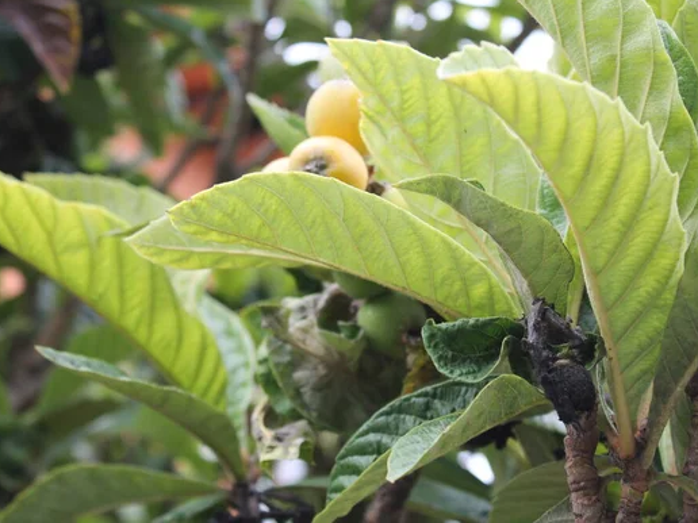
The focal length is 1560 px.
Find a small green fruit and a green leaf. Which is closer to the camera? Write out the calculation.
Small green fruit: pixel (390, 320), depth ≈ 77.7 cm
Green leaf: pixel (603, 212), depth ≈ 66.2 cm
Compare the depths: 66.2 < 77.7
Closer to the camera: green leaf
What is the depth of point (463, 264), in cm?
71.9
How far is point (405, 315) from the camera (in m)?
0.776
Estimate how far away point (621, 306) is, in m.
0.683
